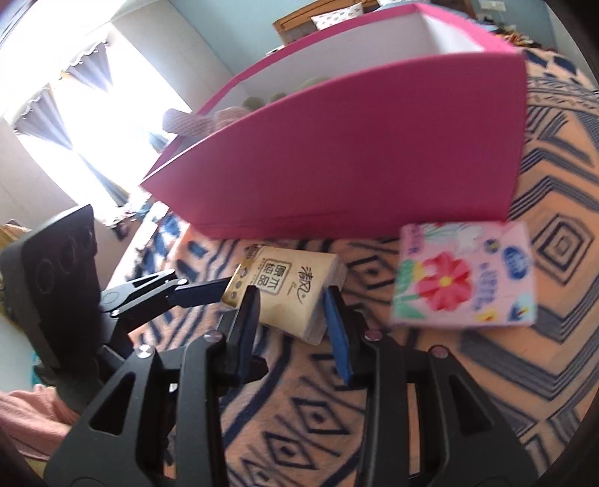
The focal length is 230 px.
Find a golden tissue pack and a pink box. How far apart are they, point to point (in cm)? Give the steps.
Golden tissue pack: pixel (290, 278), depth: about 13.4 cm
Pink box: pixel (460, 274), depth: about 8.1 cm
Difference in the image plane: about 7.6 cm
Depth difference = 13.4 - 8.1 = 5.3 cm
Distance = sqrt(difference in the image plane^2 + depth difference^2) = sqrt(7.6^2 + 5.3^2) = 9.3 cm
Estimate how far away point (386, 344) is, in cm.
7.1
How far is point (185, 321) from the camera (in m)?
0.21
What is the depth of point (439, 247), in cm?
9.3
